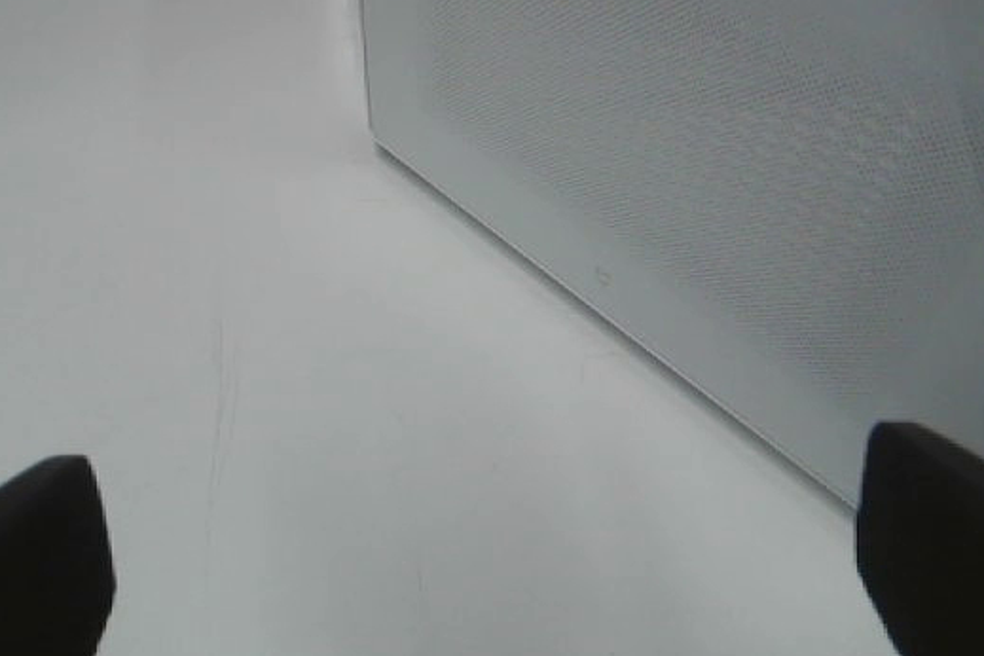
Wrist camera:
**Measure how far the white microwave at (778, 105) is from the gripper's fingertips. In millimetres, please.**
Close to 239 mm.

